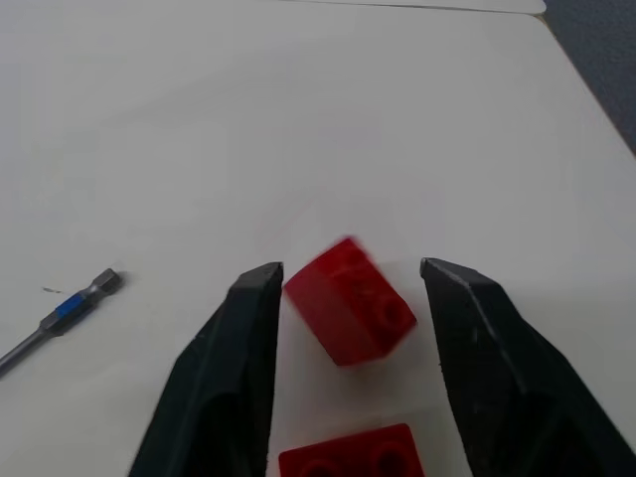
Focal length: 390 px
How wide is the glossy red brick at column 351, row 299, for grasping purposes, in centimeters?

Just about 2.5cm.

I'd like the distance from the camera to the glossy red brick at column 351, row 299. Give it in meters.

That's 0.096m.

